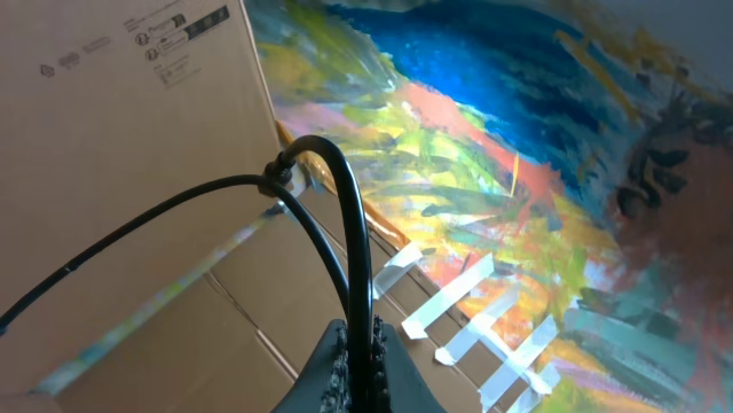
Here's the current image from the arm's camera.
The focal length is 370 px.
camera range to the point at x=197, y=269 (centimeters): 98.1
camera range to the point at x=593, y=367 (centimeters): 95.5
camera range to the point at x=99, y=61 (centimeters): 42.1
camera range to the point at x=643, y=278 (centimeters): 104.1
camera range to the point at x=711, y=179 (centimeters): 115.4
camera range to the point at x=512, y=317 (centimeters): 99.1
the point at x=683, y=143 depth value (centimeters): 119.9
